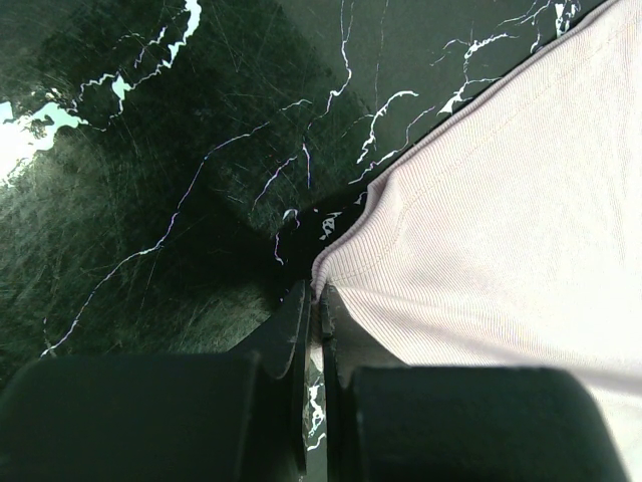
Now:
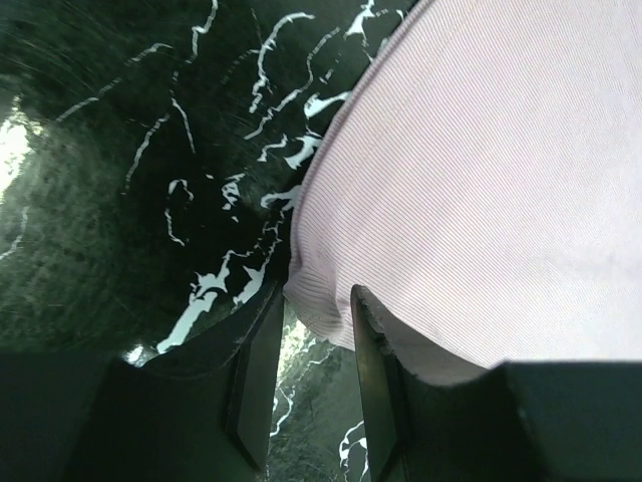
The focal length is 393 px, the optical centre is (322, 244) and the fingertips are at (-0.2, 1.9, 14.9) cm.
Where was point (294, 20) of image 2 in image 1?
[403, 96]
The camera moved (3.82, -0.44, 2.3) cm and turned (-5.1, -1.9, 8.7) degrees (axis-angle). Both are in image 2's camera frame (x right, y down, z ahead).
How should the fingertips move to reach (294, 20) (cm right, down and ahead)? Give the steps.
Match in image 1: (403, 96)
Lens distortion: small
Corrected for the turn = (403, 96) rotated by (5.1, 1.9, -8.7) degrees = (393, 41)
Shift in x = 393 − 294 = 99 px
Pixels from centre = 393 − 322 = 71 px
Depth = (focal length × move right − pixels from centre × move ahead) ÷ shift = (393 × 3.82 − 71 × 2.3) ÷ 99 = (1501.26 − 163.3) ÷ 99 = 1337.96 ÷ 99 = 13.5 cm
Right of the camera = (x − centre x) × depth ÷ focal length = (294 − 322) × 13.5 ÷ 393 = -1.0 cm
Down from the camera = (y − centre y) × depth ÷ focal length = (20 − 244) × 13.5 ÷ 393 = -7.7 cm
From the fingertips = (right, down, depth) − fingertips = (-1.0, -7.7, 13.5) − (-0.2, 1.9, 14.9) = (-0.8, -9.6, -1.4) cm
Between the fingers? no
